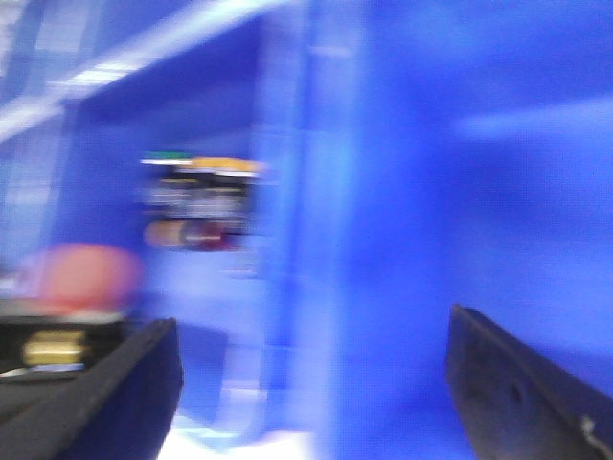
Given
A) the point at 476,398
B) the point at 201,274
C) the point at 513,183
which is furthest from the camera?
the point at 201,274

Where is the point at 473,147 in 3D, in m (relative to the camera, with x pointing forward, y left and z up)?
(0.379, -0.131, 0.059)

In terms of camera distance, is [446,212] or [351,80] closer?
[351,80]

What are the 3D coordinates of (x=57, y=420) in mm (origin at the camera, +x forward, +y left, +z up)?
(73, 39, -31)

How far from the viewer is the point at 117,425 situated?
83 millimetres

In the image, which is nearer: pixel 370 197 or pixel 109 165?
pixel 370 197

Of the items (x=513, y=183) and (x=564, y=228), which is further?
(x=513, y=183)

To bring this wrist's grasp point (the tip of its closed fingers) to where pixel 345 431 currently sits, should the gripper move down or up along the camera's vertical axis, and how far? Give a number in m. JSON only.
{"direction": "down", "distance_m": 0.072}

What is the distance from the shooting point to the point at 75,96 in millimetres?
522

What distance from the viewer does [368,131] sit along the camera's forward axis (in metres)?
0.268

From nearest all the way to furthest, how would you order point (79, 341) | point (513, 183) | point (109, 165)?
point (79, 341), point (513, 183), point (109, 165)

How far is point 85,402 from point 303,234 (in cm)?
20.1

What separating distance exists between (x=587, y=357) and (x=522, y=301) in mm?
52

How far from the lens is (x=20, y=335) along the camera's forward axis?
0.207 meters

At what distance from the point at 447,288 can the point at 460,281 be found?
0.063 feet

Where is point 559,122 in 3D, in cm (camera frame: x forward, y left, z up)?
(34.5, -18.2, 7.1)

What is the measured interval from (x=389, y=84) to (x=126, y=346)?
0.237 meters

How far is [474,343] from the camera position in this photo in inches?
3.94

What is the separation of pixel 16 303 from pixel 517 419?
22.3 centimetres

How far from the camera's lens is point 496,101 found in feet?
1.233

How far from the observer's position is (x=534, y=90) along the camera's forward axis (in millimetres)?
358

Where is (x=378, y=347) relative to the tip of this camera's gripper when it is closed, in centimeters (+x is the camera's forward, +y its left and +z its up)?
(14.4, -3.7, -3.9)

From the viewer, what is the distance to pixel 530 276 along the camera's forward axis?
33.3cm

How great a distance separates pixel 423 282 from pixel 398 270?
30 millimetres

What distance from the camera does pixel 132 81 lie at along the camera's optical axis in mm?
490

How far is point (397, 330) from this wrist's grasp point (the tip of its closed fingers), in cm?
17.0

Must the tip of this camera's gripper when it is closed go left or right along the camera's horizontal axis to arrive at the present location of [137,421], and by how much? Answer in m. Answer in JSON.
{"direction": "left", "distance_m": 0.034}
